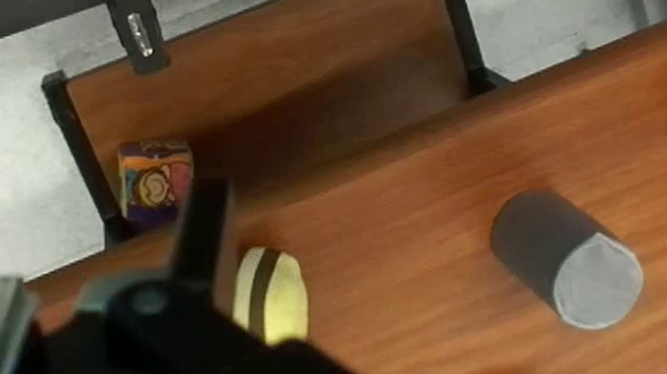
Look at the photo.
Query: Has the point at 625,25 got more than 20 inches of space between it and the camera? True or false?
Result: true
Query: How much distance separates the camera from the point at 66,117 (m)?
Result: about 1.080 metres
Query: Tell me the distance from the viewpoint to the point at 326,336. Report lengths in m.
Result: about 0.452 metres
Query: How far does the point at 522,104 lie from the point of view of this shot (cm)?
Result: about 43.8 centimetres
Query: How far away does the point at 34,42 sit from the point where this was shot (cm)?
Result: about 107.7 centimetres
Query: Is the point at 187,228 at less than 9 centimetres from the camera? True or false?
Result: false
